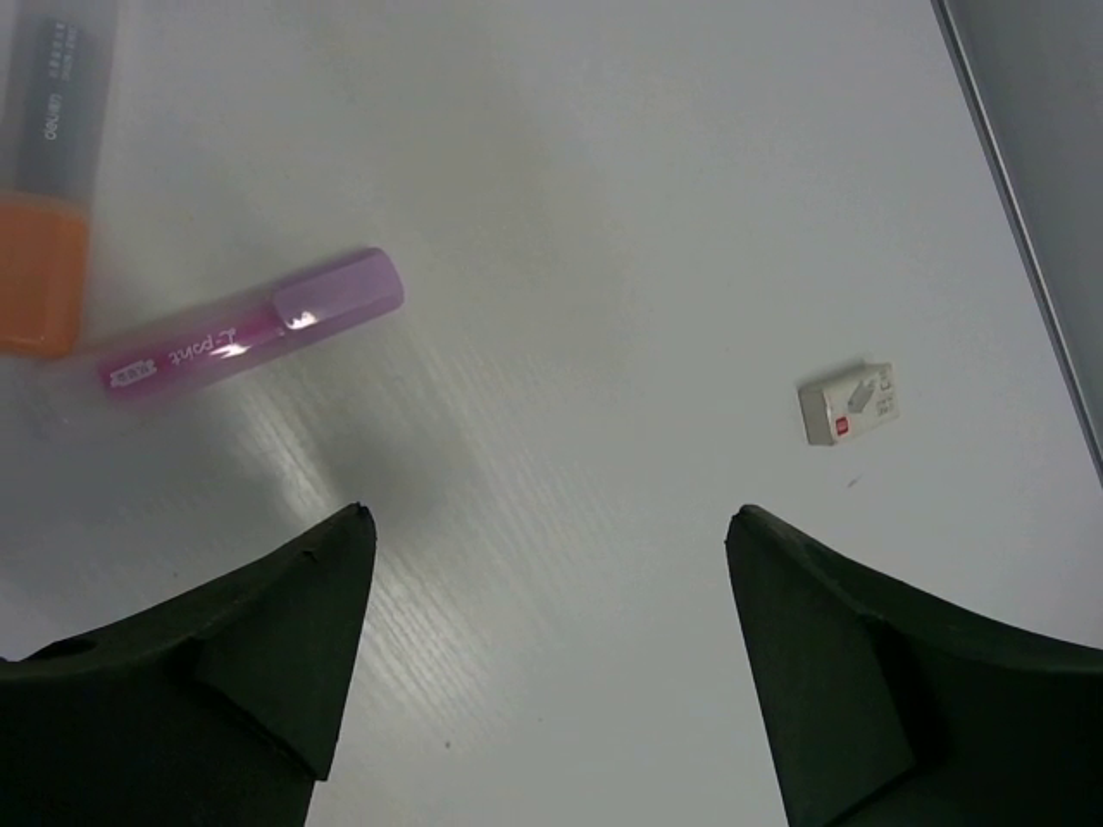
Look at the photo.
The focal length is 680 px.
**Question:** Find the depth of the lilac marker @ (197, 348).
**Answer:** Roughly 213 millimeters.

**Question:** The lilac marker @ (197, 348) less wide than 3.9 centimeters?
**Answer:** Yes

